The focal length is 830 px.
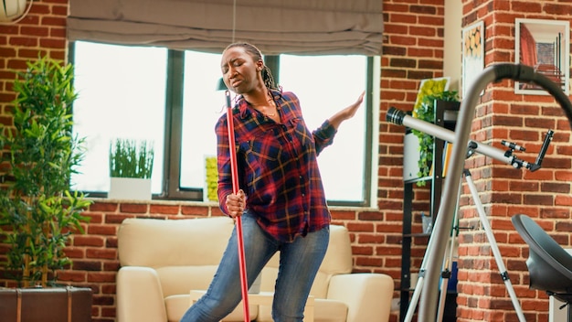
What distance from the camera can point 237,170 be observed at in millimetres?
2613

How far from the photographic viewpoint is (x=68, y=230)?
208 inches

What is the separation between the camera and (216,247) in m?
5.05

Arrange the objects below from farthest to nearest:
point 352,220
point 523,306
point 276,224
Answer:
1. point 352,220
2. point 523,306
3. point 276,224

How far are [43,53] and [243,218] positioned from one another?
314 centimetres

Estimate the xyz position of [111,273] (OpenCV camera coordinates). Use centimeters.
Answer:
(-111, 72, 530)

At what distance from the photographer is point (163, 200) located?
17.8 ft

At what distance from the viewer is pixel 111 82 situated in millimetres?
5574

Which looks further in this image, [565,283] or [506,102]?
[506,102]

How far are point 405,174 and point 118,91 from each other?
1998mm

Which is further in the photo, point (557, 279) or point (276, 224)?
point (557, 279)

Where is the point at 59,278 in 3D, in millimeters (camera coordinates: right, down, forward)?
(-1406, 730, 5188)

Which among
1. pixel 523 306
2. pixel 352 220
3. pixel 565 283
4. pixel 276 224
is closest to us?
pixel 276 224

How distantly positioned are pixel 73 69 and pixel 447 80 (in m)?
2.38

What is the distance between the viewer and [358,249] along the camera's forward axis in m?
5.58

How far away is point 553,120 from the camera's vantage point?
4652mm

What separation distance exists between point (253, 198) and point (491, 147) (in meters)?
1.78

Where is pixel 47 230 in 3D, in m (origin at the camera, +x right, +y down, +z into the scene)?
(-1.38, 0.40, 4.80)

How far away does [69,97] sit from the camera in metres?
4.90

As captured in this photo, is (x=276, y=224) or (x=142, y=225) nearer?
(x=276, y=224)

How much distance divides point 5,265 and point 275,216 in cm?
280

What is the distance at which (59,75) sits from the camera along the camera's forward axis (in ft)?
16.2

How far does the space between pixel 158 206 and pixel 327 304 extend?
1382 mm
